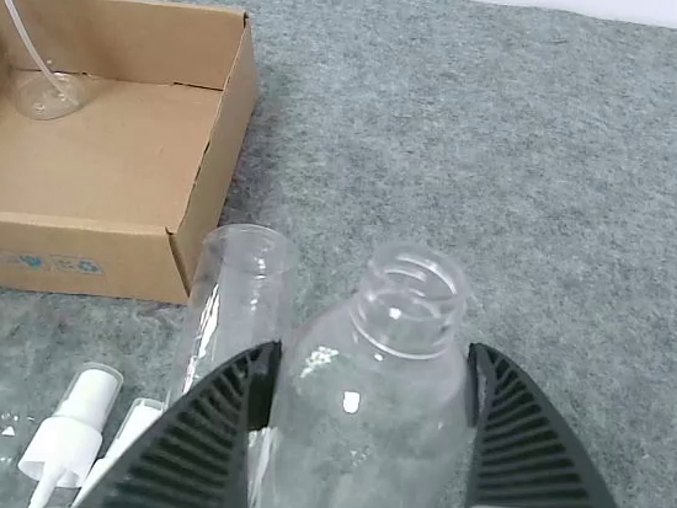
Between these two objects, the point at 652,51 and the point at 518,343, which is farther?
the point at 652,51

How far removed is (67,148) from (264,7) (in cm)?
14.8

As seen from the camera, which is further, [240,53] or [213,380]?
[240,53]

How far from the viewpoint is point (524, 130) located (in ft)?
0.962

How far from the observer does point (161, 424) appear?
0.312 feet

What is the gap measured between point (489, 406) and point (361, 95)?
236mm

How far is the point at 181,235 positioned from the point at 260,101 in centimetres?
13.0

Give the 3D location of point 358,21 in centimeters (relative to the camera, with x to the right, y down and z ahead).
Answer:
(1.3, -14.3, 34.1)

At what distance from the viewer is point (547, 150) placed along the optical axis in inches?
11.26

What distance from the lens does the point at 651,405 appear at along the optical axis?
22.0 centimetres

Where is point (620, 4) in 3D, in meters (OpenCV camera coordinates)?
(0.175, -0.155, 0.342)

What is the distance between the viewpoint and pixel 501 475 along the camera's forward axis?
3.47 inches

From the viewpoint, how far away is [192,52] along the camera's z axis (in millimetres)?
282

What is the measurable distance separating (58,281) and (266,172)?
0.348 feet

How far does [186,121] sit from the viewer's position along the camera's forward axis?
0.289 metres

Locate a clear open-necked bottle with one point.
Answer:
(380,431)

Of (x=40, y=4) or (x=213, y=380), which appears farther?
(x=40, y=4)

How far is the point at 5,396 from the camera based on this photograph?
0.218 meters
